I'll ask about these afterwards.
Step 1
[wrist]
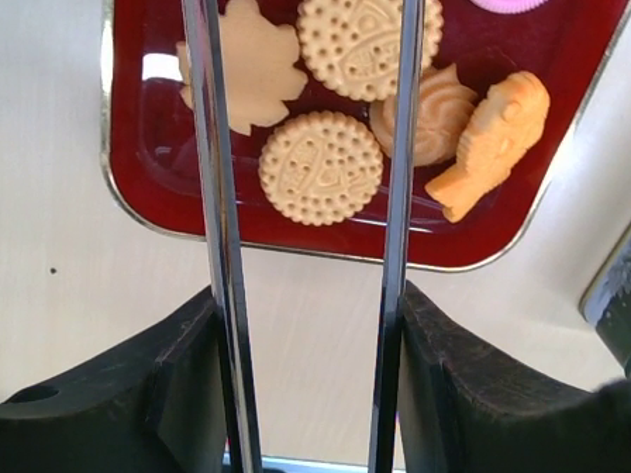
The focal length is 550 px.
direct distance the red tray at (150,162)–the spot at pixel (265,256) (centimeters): 6.6
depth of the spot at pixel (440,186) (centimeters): 20.5
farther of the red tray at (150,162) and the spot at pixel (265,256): spot at pixel (265,256)
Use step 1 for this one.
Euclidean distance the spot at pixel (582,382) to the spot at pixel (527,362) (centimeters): 4.3
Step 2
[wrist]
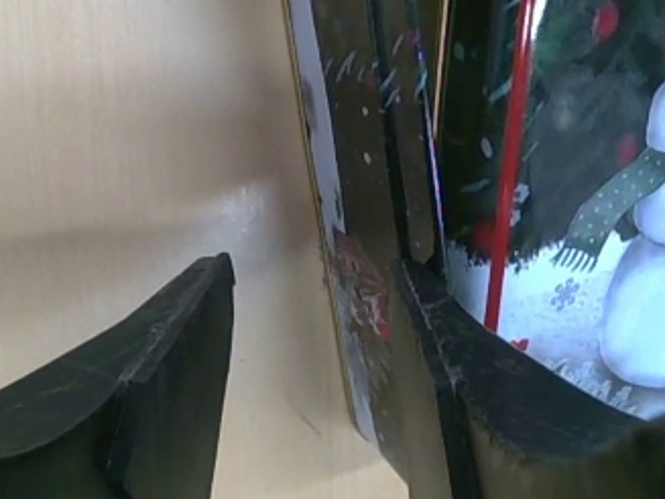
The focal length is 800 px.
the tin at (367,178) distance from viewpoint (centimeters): 15.1
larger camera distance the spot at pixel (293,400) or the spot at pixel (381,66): spot at pixel (293,400)
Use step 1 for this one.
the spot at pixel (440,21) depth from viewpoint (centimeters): 17.9
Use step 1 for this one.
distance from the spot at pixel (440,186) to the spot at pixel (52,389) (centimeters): 15.8
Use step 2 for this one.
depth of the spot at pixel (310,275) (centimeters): 19.3
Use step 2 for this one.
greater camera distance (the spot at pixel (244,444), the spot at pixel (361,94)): spot at pixel (244,444)
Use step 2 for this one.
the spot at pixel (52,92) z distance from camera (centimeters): 15.4
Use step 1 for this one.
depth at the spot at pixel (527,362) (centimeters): 30.0
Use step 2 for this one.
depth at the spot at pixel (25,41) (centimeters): 14.9
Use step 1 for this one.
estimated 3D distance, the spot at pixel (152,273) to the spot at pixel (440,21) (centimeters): 16.0
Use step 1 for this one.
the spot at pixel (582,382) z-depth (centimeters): 31.4
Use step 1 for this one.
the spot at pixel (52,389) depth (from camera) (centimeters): 7.8
